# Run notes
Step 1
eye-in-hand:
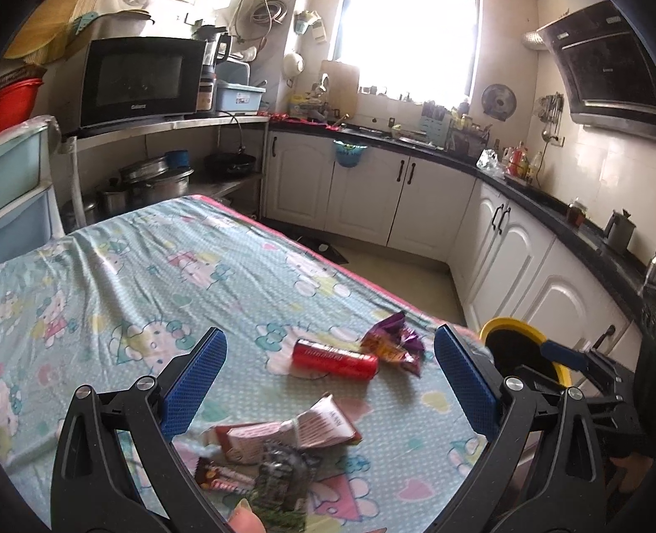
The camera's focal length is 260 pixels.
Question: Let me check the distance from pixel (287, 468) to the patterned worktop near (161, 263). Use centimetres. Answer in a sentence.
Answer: Pixel (287, 468) and the patterned worktop near (161, 263) sit about 35.9cm from each other.

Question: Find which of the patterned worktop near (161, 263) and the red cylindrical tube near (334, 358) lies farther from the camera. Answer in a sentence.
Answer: Of the patterned worktop near (161, 263) and the red cylindrical tube near (334, 358), the one farther from the camera is the patterned worktop.

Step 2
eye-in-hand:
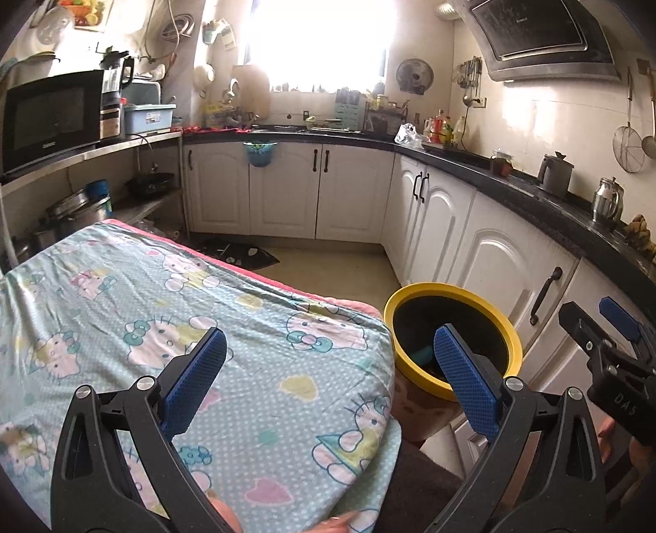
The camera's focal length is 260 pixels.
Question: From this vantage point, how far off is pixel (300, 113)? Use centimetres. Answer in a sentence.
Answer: The depth at pixel (300, 113) is 164.4cm.

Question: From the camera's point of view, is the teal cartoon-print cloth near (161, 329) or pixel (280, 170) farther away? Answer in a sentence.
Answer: Of the two, pixel (280, 170) and the teal cartoon-print cloth near (161, 329), the farther is pixel (280, 170).

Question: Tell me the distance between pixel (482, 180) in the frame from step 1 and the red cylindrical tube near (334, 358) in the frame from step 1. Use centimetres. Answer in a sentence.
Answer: The direct distance between pixel (482, 180) in the frame from step 1 and the red cylindrical tube near (334, 358) in the frame from step 1 works out to 133.0cm.

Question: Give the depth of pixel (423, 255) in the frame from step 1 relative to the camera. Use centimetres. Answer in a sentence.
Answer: Pixel (423, 255) in the frame from step 1 appears at a camera distance of 155.3cm.

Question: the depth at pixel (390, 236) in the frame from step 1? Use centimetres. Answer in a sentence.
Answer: By my estimate, pixel (390, 236) in the frame from step 1 is 154.5cm from the camera.

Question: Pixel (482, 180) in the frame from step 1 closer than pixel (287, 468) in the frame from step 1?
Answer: No.

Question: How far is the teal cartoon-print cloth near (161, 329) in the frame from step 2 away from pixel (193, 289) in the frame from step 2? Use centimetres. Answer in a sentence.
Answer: The real-world distance between the teal cartoon-print cloth near (161, 329) in the frame from step 2 and pixel (193, 289) in the frame from step 2 is approximately 8.4cm.

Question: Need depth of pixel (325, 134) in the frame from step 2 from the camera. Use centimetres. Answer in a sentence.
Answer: The camera sees pixel (325, 134) in the frame from step 2 at a depth of 128.2cm.

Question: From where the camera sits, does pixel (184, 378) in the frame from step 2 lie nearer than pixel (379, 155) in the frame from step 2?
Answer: Yes.

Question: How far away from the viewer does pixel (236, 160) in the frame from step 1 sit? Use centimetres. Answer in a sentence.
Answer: Measured from the camera, pixel (236, 160) in the frame from step 1 is 128.6cm away.

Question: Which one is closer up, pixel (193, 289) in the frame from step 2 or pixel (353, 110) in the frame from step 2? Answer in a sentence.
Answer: Between pixel (193, 289) in the frame from step 2 and pixel (353, 110) in the frame from step 2, the one closer to the camera is pixel (193, 289) in the frame from step 2.

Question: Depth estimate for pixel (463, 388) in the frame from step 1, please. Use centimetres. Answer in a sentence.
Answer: Pixel (463, 388) in the frame from step 1 sits 7.8cm from the camera.

